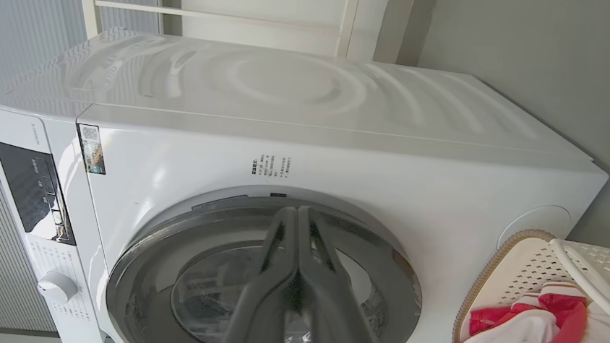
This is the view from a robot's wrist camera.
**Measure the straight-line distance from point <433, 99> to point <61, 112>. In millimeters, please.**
Looks like 614 mm.

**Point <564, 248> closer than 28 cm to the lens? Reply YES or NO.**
NO.

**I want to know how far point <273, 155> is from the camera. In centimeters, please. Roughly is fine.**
Estimated at 44 cm.

